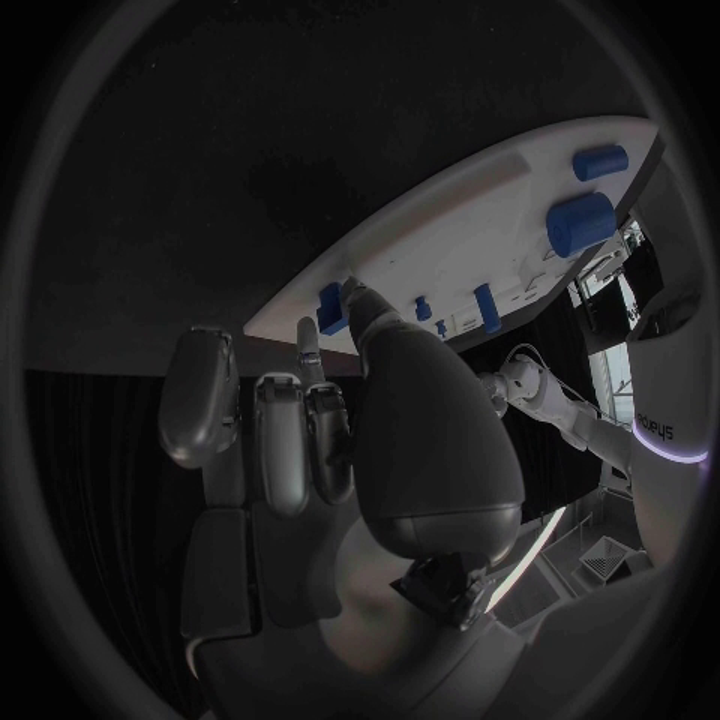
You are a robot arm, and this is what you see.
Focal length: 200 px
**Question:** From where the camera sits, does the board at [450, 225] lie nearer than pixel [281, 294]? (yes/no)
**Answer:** yes

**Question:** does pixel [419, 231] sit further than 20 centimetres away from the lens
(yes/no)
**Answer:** no

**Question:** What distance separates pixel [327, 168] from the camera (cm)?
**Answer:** Close to 7.4 centimetres.

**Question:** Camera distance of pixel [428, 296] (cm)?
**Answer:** Around 16.4 centimetres.

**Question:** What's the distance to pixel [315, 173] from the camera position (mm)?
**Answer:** The depth is 74 millimetres.

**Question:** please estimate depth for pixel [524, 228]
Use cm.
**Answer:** 12.2 centimetres.

